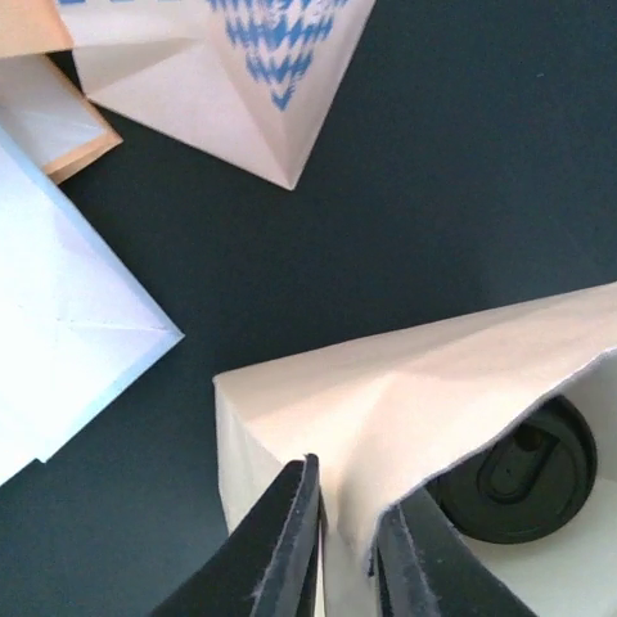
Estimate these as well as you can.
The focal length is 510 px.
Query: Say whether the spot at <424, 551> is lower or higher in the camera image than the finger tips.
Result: In the camera image, the spot at <424, 551> appears lower than the finger tips.
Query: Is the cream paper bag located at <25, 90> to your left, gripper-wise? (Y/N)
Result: Y
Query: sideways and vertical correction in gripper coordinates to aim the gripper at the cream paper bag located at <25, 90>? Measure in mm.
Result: Shift 204 millimeters left and 61 millimeters up.
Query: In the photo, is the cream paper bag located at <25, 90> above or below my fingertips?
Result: In the photo, the cream paper bag located at <25, 90> is above the fingertips.
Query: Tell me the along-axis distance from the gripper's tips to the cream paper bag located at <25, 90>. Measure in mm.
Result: Estimated 265 millimeters.
